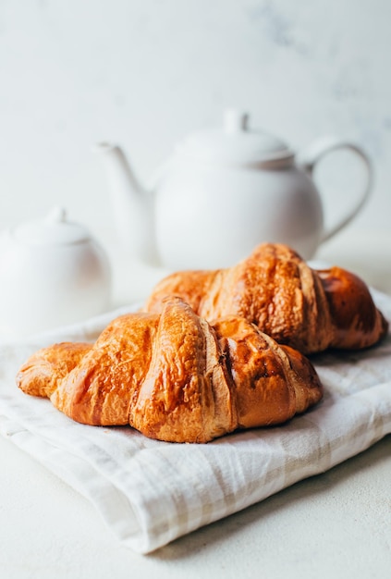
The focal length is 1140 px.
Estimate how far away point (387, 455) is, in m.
0.720
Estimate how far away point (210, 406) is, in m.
0.678
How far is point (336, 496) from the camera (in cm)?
68.5
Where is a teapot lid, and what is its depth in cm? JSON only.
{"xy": [236, 143], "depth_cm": 93.5}
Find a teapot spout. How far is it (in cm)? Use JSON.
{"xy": [129, 205], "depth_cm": 95.7}
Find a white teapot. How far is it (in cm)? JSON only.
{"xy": [224, 197], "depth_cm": 93.0}
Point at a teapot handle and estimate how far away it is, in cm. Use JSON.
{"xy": [318, 155], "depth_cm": 98.2}
